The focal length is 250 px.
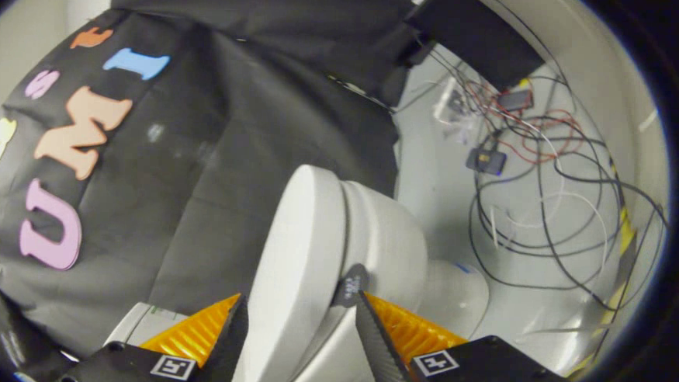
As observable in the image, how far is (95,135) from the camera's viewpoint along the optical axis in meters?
0.496

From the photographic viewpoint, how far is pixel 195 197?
0.649 metres

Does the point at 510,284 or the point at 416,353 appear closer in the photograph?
the point at 416,353

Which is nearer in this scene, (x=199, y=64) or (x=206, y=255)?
(x=206, y=255)

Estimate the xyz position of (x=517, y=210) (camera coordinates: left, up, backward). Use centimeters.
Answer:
(-32.4, -3.6, -37.7)

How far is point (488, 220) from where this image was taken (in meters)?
0.436

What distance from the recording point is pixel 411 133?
0.848 m

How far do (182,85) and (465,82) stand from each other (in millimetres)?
893

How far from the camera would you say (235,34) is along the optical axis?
2.631 feet

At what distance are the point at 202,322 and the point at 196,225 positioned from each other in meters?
0.642

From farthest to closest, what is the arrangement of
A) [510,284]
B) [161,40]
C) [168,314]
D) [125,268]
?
[161,40] → [125,268] → [168,314] → [510,284]

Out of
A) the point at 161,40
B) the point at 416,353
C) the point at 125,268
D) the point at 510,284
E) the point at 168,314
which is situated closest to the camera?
the point at 416,353

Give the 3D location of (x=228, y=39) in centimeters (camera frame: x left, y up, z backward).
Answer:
(42.3, 72.5, -79.3)

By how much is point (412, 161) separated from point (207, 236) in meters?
0.672

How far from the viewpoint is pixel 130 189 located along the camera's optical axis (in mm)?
554

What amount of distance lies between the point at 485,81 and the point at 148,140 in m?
0.968

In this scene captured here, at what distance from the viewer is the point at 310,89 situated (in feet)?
2.930

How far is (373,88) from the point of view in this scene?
93.3 cm

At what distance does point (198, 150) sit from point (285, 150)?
288 millimetres

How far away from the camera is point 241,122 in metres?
0.774

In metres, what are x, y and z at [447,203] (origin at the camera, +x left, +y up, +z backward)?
(-0.258, -0.032, -0.570)

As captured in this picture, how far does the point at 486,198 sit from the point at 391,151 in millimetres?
543

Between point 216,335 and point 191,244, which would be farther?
point 191,244
